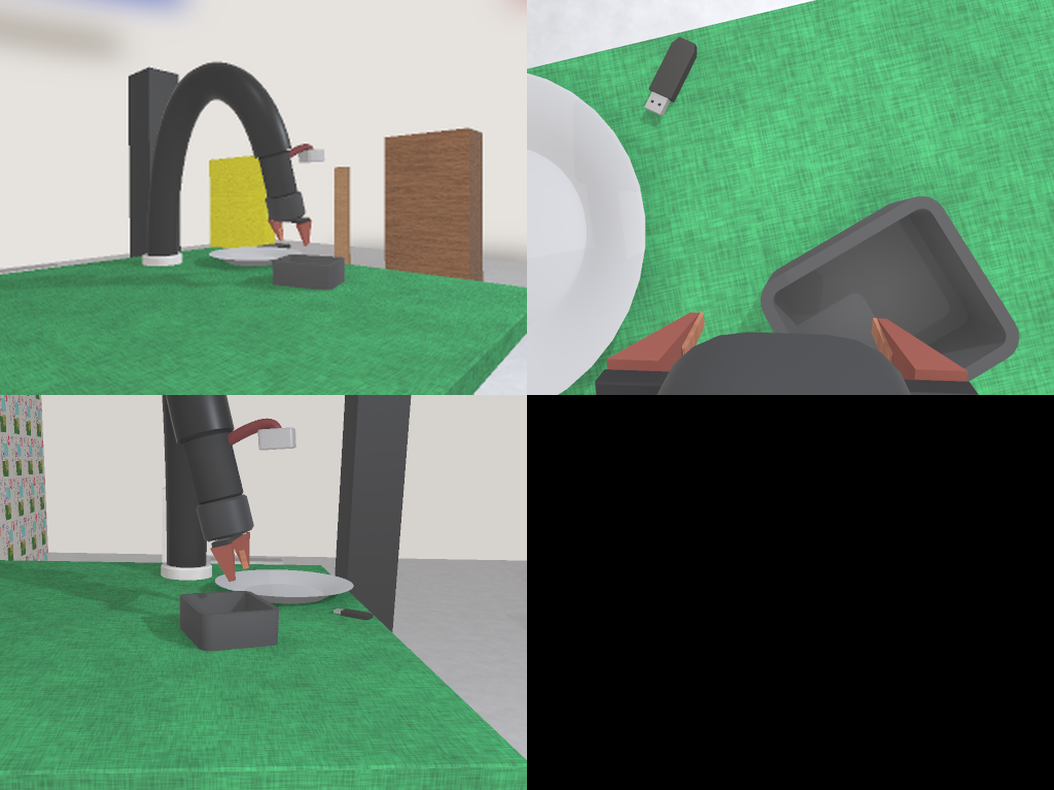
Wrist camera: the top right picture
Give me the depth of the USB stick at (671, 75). 216 mm.
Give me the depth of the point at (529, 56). 865 mm.
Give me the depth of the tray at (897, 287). 206 mm.
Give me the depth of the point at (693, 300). 210 mm.
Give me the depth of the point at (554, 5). 876 mm.
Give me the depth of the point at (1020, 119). 216 mm.
